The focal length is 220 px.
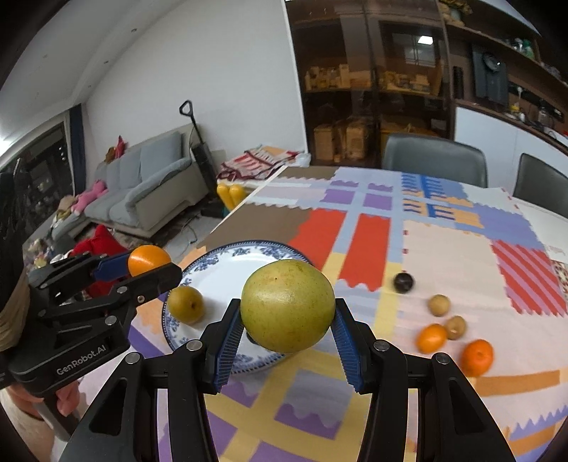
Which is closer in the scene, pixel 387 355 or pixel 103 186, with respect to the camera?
pixel 387 355

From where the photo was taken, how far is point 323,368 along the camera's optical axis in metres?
0.194

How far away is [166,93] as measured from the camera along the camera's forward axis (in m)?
1.582

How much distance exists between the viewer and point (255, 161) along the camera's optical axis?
1424mm

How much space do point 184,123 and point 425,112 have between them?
2.062 m

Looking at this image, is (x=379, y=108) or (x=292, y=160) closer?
(x=379, y=108)

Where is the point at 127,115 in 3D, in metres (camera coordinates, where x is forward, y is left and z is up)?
(1.936, 2.117, 1.720)

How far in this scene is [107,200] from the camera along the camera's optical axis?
205.4 cm

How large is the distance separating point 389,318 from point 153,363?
0.237 m

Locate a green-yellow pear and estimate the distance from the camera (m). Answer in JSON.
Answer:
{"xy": [287, 305], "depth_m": 0.090}

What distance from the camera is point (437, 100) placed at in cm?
75.5

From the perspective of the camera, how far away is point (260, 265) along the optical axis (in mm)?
321

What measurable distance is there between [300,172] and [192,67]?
1789 millimetres

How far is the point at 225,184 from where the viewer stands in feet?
4.179

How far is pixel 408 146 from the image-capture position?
539 mm

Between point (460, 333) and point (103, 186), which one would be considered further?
point (103, 186)

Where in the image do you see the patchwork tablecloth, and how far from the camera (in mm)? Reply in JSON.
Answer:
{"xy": [443, 256], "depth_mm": 281}

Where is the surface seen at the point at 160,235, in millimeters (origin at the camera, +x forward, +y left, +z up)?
(1863, 1225, 96)

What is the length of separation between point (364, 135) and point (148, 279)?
1.321 meters
